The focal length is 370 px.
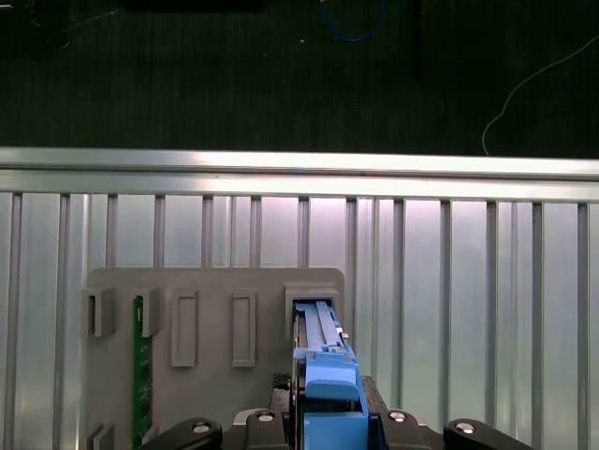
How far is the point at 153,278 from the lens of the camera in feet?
0.968

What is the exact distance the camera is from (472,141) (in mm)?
1142

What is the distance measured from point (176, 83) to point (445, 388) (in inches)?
44.07

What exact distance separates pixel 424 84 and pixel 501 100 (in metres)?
0.248

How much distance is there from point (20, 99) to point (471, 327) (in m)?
1.374

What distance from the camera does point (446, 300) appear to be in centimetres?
31.0

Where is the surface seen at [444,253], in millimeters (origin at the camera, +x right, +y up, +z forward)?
(121, -20, 311)

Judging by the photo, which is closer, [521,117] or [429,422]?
[429,422]

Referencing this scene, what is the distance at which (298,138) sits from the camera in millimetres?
1129

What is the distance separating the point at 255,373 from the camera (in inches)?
11.56

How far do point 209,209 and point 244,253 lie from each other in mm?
46

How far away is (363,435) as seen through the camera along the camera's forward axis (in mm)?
114

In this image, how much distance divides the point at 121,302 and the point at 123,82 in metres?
1.054

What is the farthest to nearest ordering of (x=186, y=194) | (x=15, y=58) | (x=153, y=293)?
(x=15, y=58) > (x=186, y=194) > (x=153, y=293)

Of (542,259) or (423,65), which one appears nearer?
(542,259)

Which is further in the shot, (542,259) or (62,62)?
(62,62)

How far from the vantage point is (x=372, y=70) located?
113.7 cm

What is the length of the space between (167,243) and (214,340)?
88mm

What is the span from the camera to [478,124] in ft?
3.749

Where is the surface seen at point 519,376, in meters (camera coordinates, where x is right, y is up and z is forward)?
(0.186, -0.124, 0.310)

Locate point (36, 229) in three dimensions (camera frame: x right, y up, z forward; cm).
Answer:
(-21.6, 0.0, 30.0)

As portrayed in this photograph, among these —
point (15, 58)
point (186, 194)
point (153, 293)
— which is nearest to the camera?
point (153, 293)

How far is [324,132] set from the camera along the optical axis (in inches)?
44.52
